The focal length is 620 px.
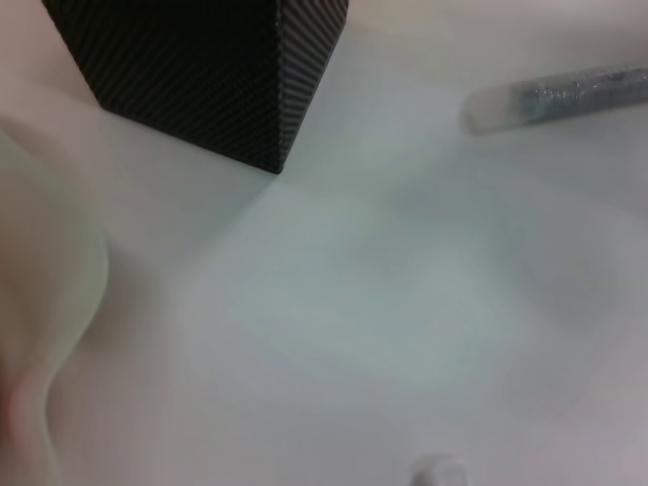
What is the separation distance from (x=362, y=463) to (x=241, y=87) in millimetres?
118

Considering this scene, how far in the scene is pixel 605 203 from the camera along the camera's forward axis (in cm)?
22.1

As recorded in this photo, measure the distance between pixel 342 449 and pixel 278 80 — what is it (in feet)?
0.368

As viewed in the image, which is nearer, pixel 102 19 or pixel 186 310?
pixel 102 19

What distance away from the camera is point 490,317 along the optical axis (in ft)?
0.678

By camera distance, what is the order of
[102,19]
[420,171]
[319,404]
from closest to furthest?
[102,19] < [319,404] < [420,171]

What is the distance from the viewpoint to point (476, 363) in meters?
0.202

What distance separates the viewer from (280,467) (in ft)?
0.624

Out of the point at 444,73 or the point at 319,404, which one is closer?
the point at 319,404

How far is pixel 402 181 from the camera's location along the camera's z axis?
0.221 meters

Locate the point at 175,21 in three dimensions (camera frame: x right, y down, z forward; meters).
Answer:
(-0.035, -0.056, 0.155)

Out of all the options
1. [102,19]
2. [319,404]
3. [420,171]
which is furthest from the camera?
[420,171]

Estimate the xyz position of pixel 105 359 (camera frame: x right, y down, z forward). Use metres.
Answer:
(-0.067, 0.036, 0.198)

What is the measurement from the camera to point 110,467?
7.42 inches

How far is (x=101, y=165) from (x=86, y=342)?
0.062m

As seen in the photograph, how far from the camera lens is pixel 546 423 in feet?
0.646

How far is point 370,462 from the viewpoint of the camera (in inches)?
7.54

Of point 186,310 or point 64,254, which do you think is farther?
point 186,310

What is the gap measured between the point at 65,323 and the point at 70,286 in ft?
0.034

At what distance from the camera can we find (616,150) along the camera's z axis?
22.7 centimetres

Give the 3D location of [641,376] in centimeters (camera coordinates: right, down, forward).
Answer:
(10.5, 4.2, 20.3)

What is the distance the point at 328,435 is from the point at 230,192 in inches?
3.48

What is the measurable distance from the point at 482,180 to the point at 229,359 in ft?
0.356
